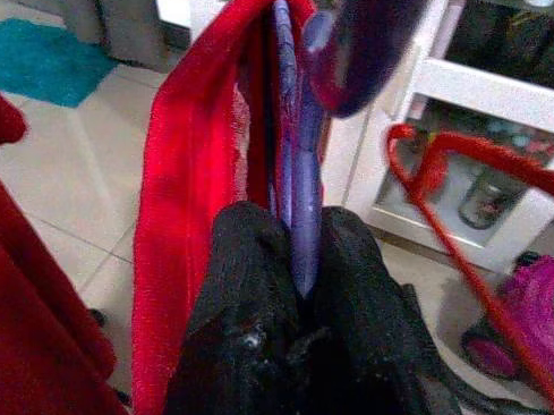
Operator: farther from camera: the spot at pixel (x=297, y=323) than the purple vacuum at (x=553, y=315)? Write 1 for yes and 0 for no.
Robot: 0
